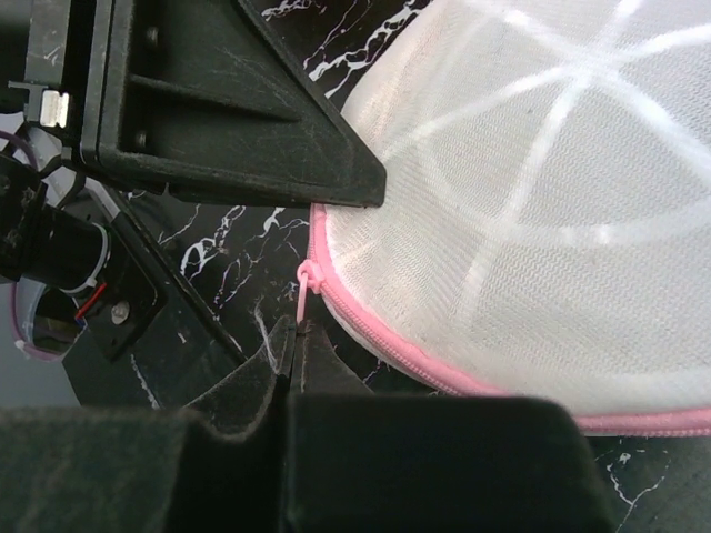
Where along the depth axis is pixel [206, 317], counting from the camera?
approximately 337 millimeters
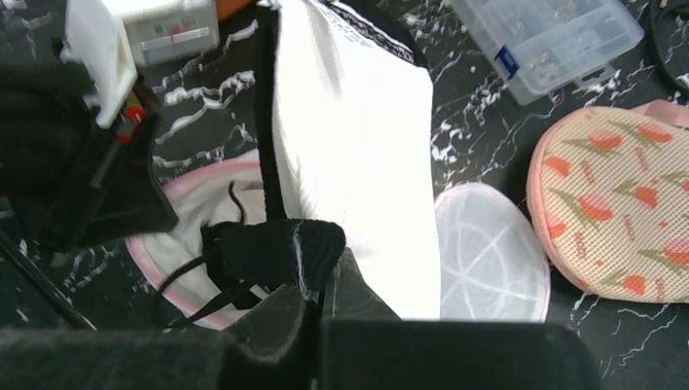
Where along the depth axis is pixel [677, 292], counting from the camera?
approximately 355 millimeters
